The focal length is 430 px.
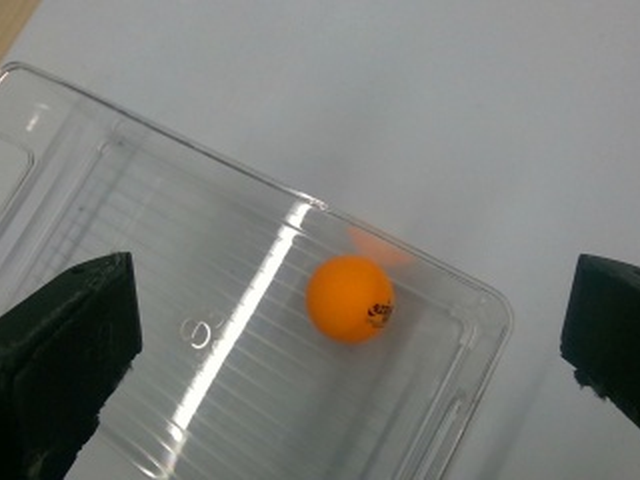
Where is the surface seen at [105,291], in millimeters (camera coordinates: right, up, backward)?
(-37, -9, -74)

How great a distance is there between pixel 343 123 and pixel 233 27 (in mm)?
105

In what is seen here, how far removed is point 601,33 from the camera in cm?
23.0

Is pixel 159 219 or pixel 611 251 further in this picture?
pixel 159 219

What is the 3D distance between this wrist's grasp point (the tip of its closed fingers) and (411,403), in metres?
0.12

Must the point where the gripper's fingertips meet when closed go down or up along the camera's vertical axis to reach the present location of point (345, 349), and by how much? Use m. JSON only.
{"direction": "down", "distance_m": 0.048}

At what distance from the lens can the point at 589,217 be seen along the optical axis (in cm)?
21.0

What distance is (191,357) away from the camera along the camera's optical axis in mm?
232

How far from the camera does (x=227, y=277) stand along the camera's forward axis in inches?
9.40

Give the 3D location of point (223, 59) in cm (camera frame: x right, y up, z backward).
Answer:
(-6.2, 11.6, -27.5)

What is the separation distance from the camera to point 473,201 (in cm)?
22.3

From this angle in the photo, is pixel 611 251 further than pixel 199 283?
No

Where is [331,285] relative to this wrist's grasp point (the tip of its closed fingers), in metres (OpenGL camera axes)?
(-0.003, -0.013, -0.073)

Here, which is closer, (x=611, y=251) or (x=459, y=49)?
(x=611, y=251)

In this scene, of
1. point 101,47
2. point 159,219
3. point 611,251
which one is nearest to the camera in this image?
point 611,251

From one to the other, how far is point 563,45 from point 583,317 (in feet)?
0.68

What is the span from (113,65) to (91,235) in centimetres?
12.1

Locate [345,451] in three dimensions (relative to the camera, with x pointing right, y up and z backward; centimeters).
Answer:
(1.2, -10.1, -20.7)

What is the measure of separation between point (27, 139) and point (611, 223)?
0.36 m

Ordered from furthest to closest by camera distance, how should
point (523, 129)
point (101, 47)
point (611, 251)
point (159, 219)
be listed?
1. point (101, 47)
2. point (159, 219)
3. point (523, 129)
4. point (611, 251)

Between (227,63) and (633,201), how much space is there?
0.24 meters

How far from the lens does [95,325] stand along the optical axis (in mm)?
70

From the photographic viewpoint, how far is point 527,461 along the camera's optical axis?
19.2 centimetres

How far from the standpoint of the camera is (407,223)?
8.93 inches

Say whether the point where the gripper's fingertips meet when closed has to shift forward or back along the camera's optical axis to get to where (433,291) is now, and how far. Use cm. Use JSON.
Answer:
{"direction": "forward", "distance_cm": 10.3}

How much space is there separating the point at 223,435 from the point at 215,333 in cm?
5.2

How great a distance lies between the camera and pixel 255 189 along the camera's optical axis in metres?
0.25
